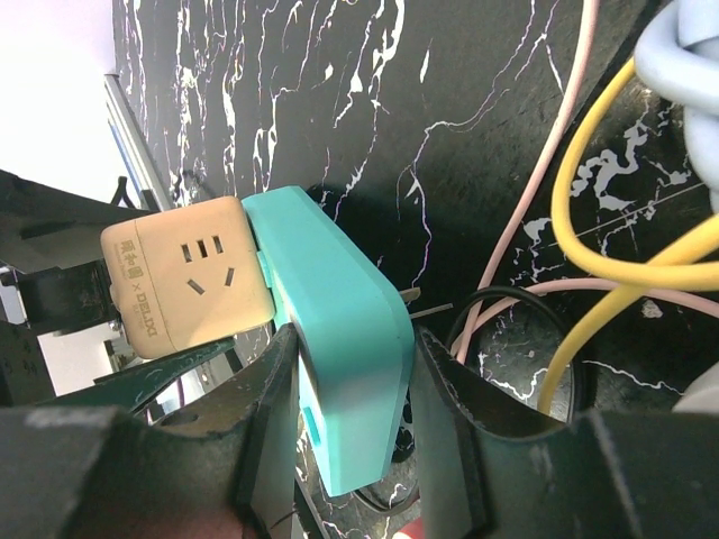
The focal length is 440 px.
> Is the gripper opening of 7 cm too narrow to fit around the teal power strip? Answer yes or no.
No.
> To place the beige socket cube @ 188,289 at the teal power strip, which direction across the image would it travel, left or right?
right
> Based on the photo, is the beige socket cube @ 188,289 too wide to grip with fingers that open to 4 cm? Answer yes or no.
Yes.
